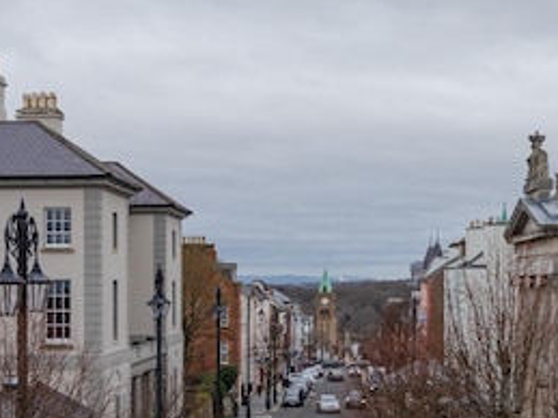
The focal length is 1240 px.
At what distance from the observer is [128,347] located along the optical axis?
147 feet

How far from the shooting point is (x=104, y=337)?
39.9 metres

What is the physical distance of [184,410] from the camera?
45.2 meters

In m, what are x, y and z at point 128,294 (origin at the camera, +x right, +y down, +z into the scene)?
(-5.90, 3.34, 48.38)

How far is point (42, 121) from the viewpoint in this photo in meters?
46.0

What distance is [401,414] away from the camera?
90.7 feet

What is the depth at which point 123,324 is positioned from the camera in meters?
43.7

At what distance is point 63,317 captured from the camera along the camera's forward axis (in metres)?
39.4

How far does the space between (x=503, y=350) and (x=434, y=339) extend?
1987 cm

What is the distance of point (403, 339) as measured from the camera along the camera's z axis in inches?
1442

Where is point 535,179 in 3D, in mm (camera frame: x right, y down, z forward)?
(8017, -900, 38754)

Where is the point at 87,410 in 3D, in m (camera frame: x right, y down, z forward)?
(-4.00, 4.20, 25.63)

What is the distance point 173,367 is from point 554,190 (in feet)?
63.8

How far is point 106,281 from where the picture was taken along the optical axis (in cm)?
4014
